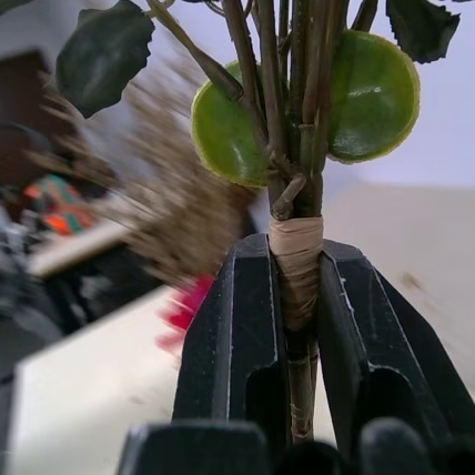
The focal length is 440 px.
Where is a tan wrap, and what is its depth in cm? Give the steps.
Pixel: (294, 239)
Edge pixels: (296, 219), (296, 330)
Size in the image = 330 - 219 = 111 px
Actual size ≈ 2.2 cm
Distance = focal length * actual size / size in the image = 440 * 2.2 / 111 = 8.7 cm
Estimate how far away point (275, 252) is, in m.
0.085
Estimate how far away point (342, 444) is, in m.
0.067
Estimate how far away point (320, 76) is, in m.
0.079
